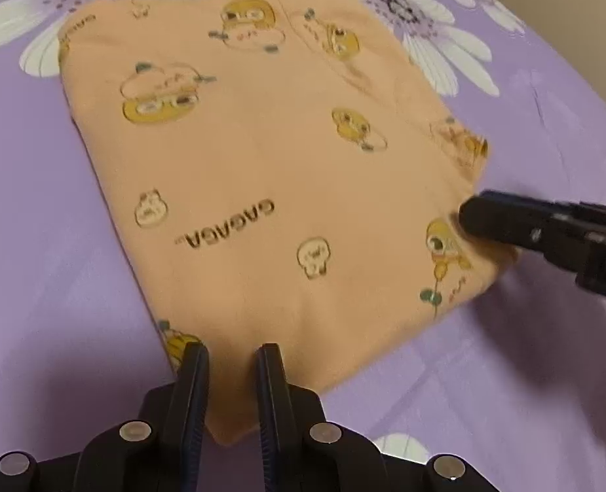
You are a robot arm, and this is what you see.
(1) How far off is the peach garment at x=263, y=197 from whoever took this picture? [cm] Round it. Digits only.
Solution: 14
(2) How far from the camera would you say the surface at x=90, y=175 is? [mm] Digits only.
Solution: 157
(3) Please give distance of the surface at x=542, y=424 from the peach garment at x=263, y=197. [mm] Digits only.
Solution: 169
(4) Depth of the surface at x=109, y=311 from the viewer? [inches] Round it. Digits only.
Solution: 5
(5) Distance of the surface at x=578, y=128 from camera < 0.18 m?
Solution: No
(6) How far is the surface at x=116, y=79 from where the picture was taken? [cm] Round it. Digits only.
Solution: 16
